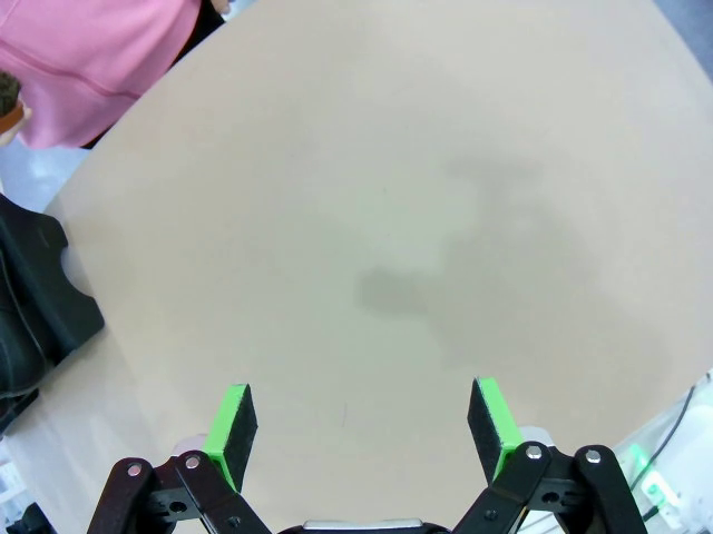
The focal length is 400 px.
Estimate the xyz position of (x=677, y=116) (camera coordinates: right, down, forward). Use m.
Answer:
(0.320, -0.159, 0.289)

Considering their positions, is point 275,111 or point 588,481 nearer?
point 588,481

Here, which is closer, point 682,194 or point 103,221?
point 682,194

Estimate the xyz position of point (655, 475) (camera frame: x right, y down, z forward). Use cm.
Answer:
(41.9, 28.1, 40.4)

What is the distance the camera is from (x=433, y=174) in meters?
0.342

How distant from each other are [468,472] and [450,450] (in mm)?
33

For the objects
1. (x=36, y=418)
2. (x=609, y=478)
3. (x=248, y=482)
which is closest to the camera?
(x=609, y=478)

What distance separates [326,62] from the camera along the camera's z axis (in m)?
0.350

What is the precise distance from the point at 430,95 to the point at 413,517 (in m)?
0.419

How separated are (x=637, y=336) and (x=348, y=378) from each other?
0.283m

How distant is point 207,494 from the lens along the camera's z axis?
7.6 centimetres

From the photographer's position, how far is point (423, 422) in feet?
1.186

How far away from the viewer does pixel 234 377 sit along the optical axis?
0.394m

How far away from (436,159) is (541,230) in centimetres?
11.2

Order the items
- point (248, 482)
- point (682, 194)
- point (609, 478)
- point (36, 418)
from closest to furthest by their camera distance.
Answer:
point (609, 478) < point (682, 194) < point (248, 482) < point (36, 418)

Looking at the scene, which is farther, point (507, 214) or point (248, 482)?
point (248, 482)

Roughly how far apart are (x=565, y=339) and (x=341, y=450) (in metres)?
0.240

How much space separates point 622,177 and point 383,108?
0.756 feet

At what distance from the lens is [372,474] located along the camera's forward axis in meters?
0.375

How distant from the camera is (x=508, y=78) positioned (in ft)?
1.053

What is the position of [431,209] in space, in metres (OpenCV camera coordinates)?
(0.065, -0.057, 0.345)

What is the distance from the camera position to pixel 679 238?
0.301 m

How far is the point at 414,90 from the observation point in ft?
1.110
